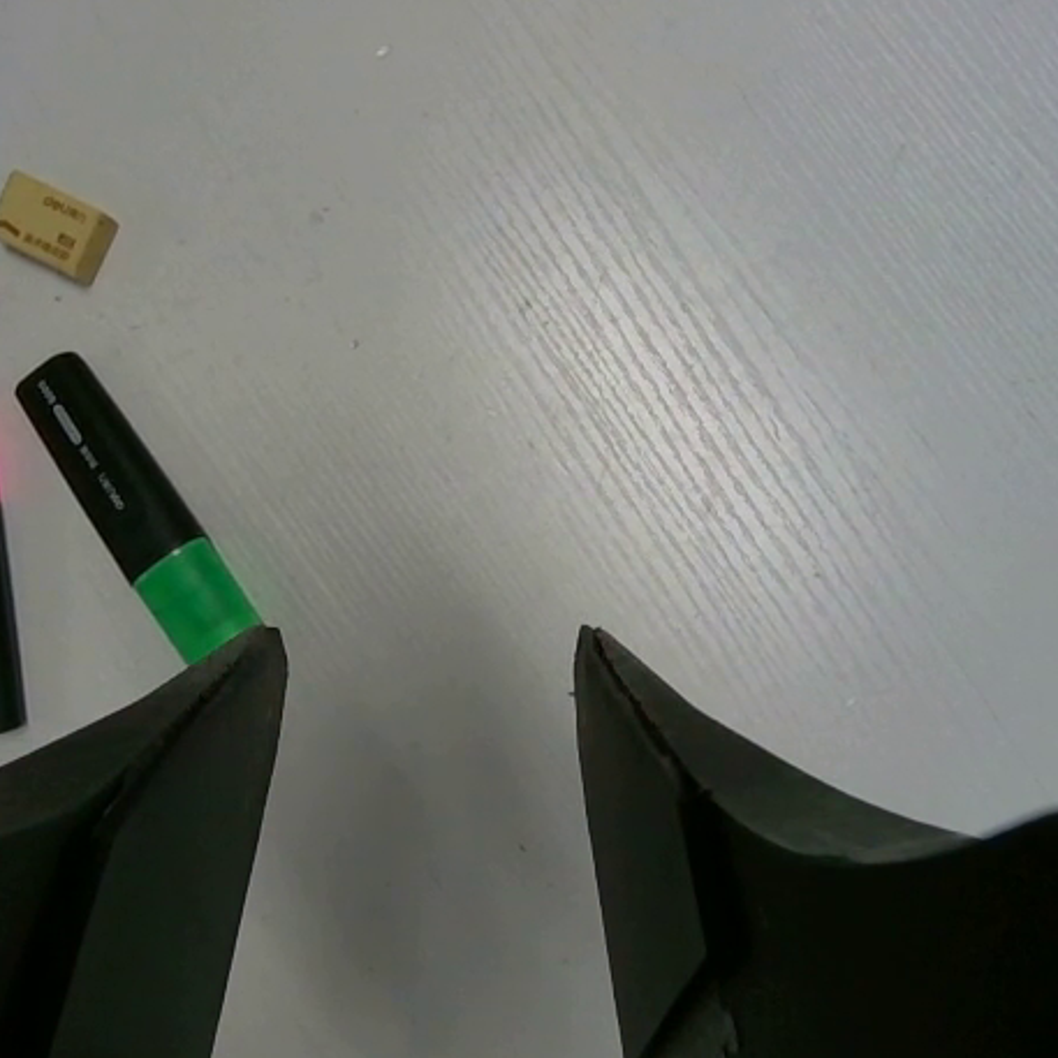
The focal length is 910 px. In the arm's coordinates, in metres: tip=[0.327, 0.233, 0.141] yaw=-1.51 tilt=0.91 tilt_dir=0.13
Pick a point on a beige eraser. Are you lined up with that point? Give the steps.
Beige eraser: at (40, 221)
Spot straight below the gripper: (484, 613)
Gap right in the image: about -0.136 m
Gap up in the image: about 0.119 m
Image right, in the arm's axes = (cos(yaw), sin(yaw)) = (cos(-1.51), sin(-1.51)) = (0.061, -0.998)
Image up, in the arm's axes = (-sin(yaw), cos(yaw)) = (0.998, 0.061)
Move = gap right * image right + gap up * image up = -0.136 * (0.061, -0.998) + 0.119 * (0.998, 0.061) = (0.110, 0.143) m
New position = tip + move = (0.327, 0.233) + (0.110, 0.143) = (0.437, 0.376) m
Length of the move = sqrt(0.110^2 + 0.143^2) = 0.180 m
Lined up (within 0.02 m)? 0.180 >= 0.02, so no
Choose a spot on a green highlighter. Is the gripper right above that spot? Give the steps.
Green highlighter: at (174, 568)
Spot straight below the gripper: (484, 613)
Gap right in the image: about -0.091 m
Gap up in the image: about 0.013 m
Image right, in the arm's axes = (cos(yaw), sin(yaw)) = (cos(-1.51), sin(-1.51)) = (0.061, -0.998)
Image up, in the arm's axes = (-sin(yaw), cos(yaw)) = (0.998, 0.061)
Move = gap right * image right + gap up * image up = -0.091 * (0.061, -0.998) + 0.013 * (0.998, 0.061) = (0.007, 0.092) m
New position = tip + move = (0.327, 0.233) + (0.007, 0.092) = (0.334, 0.325) m
Length of the move = sqrt(0.007^2 + 0.092^2) = 0.092 m
Lined up (within 0.02 m)? 0.092 >= 0.02, so no
